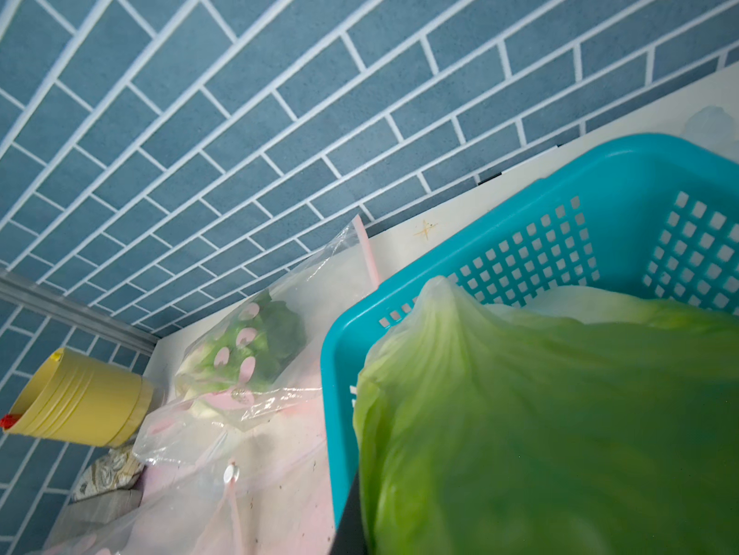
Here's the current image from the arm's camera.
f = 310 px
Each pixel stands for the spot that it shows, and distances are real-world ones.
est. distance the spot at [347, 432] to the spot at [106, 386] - 49.7 cm
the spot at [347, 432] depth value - 20.0 cm
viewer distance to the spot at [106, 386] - 49.6 cm
